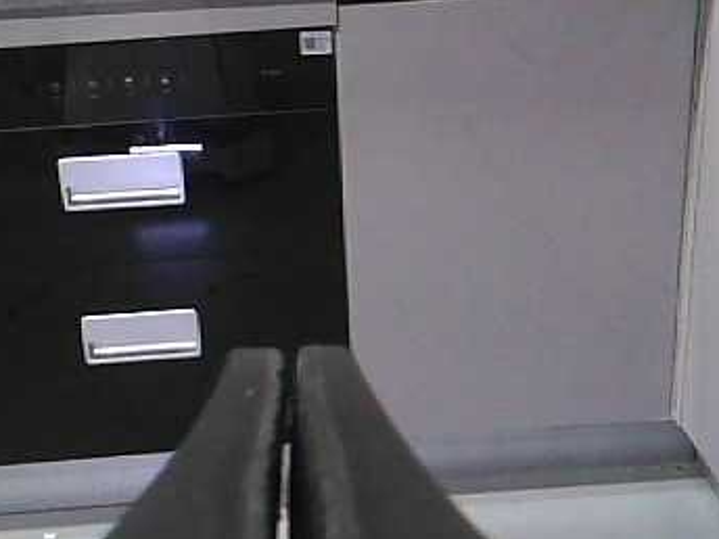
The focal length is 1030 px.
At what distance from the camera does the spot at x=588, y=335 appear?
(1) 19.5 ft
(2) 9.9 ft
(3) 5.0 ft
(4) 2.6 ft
3
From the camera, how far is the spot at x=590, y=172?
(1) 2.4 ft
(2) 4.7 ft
2
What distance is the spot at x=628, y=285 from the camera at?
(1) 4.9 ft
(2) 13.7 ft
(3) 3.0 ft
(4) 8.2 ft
1
